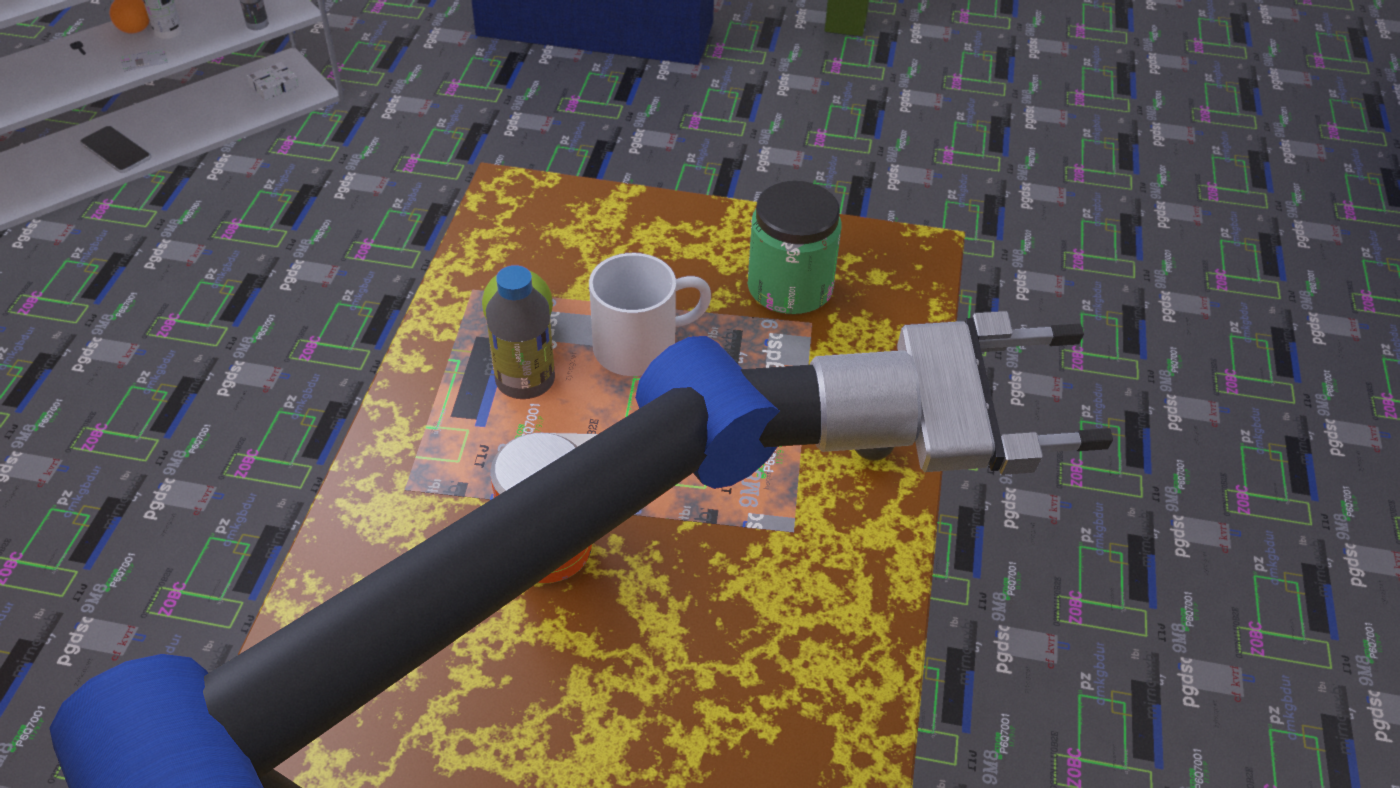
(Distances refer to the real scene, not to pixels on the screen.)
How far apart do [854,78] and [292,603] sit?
2299mm

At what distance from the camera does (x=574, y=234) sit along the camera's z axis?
1371mm

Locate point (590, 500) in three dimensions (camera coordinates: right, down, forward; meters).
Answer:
(-0.062, 0.061, 0.757)

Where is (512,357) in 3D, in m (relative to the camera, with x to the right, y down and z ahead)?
(-0.166, -0.032, 1.176)

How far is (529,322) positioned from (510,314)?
1.8 cm

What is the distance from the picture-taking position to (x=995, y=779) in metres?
1.92

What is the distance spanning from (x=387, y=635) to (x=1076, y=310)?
7.002 feet

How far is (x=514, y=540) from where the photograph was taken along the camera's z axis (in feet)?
2.34

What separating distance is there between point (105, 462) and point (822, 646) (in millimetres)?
1651

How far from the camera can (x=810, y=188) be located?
1.26 m

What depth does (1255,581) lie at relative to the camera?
2.16 meters

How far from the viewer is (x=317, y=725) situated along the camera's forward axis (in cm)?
61.7

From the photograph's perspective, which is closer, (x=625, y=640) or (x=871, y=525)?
(x=625, y=640)

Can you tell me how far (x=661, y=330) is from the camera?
1.21m

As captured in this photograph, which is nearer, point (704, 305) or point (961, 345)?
point (961, 345)

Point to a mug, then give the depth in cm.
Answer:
[641, 329], 119.5 cm

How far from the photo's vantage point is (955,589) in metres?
2.13

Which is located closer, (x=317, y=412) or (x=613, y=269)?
(x=613, y=269)
